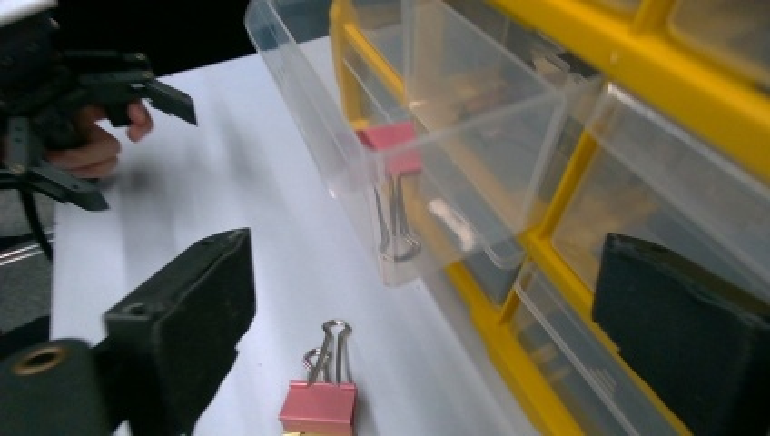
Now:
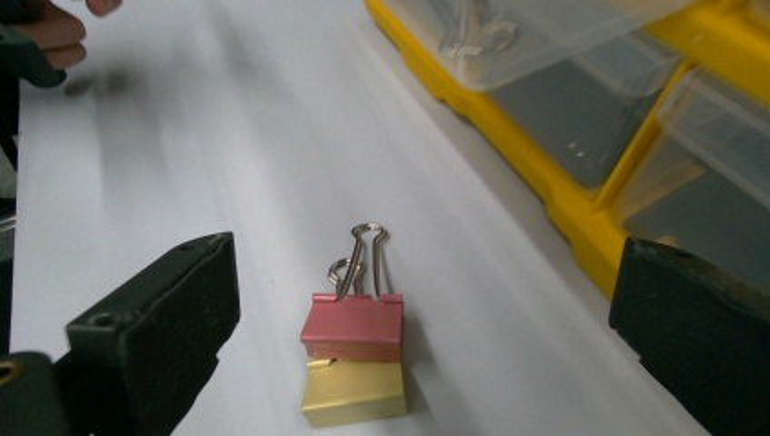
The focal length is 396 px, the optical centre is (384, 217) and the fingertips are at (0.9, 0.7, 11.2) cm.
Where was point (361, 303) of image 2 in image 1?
[326, 389]
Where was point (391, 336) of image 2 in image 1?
[346, 419]
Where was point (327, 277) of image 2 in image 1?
[302, 364]
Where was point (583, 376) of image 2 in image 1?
out of view
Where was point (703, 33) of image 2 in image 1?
[532, 245]
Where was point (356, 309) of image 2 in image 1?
[322, 395]
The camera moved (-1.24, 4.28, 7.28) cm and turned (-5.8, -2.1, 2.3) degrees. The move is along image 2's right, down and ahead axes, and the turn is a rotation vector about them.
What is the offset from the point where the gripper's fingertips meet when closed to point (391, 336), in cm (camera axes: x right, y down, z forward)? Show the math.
Match in image 1: (346, 419)
Lens distortion: small
Corrected for the turn = (346, 419) rotated by (5.8, 2.1, -2.3) degrees = (369, 371)
Disparity in y = 371 - 336 = 35 px
Pixels from centre = 371 - 217 = 154 px
Depth = (focal length · move down - pixels from centre · move ahead) / disparity = (396 · 4.28 - 154 · 7.28) / 35 = (1694.88 - 1121.12) / 35 = 573.76 / 35 = 16.4 cm
Right of the camera = (x - centre x) · depth / focal length = (391 - 384) · 16.4 / 396 = 0.3 cm
Down from the camera = (y - centre y) · depth / focal length = (336 - 217) · 16.4 / 396 = 4.9 cm
From the fingertips = (right, down, depth) - fingertips = (0.3, 4.9, 16.4) - (0.9, 0.7, 11.2) = (-0.6, 4.2, 5.2) cm
Between the fingers? no
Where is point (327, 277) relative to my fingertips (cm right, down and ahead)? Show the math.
Match in image 1: (302, 364)
Lens distortion: small
Corrected for the turn = (302, 364) rotated by (5.8, 2.1, -2.3) degrees = (324, 322)
Disparity in y = 322 - 277 = 45 px
Pixels from centre = 322 - 217 = 105 px
Depth = (focal length · move down - pixels from centre · move ahead) / disparity = (396 · 4.28 - 105 · 7.28) / 45 = (1694.88 - 764.4) / 45 = 930.48 / 45 = 20.7 cm
Right of the camera = (x - centre x) · depth / focal length = (327 - 384) · 20.7 / 396 = -3.0 cm
Down from the camera = (y - centre y) · depth / focal length = (277 - 217) · 20.7 / 396 = 3.1 cm
From the fingertips = (right, down, depth) - fingertips = (-3.0, 3.1, 20.7) - (0.9, 0.7, 11.2) = (-3.9, 2.4, 9.5) cm
Between the fingers? no
